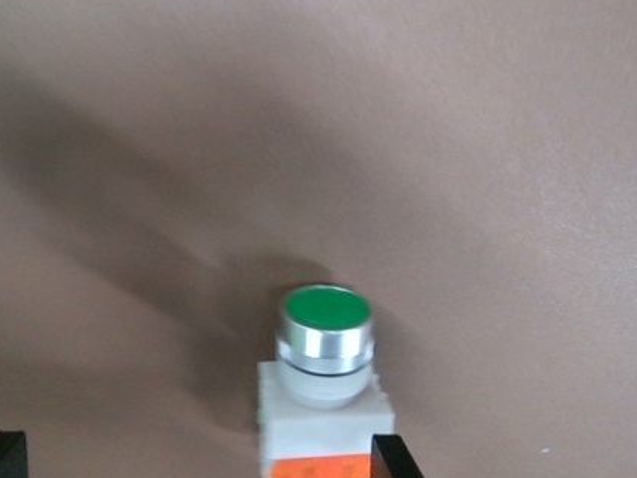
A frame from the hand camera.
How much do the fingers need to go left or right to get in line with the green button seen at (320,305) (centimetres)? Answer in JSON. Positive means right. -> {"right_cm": 3.4}
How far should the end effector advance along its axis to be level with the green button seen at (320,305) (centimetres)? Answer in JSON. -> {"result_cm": 0.9}
